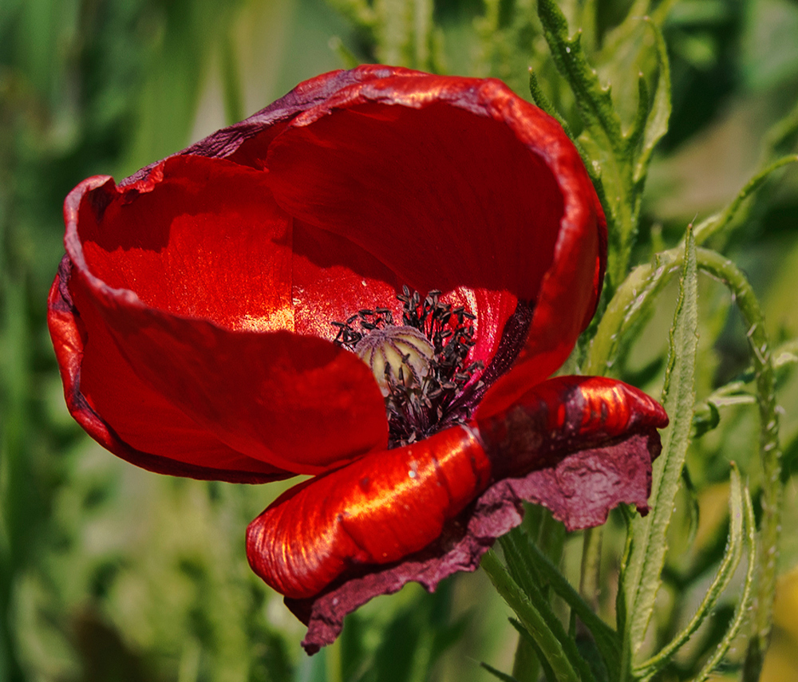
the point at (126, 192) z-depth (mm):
169
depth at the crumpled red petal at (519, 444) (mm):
143
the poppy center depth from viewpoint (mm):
191
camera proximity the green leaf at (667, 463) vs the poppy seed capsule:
green leaf
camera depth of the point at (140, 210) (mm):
173
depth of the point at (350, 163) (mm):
176
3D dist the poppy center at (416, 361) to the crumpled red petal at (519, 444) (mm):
50
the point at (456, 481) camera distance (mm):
141
